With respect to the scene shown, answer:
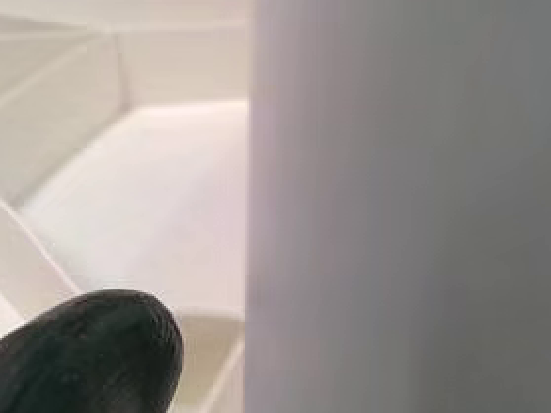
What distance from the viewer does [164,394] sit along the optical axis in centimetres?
8.6

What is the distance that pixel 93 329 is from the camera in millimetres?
81

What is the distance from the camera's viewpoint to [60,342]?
0.08 m

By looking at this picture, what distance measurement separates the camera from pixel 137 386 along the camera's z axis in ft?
0.27
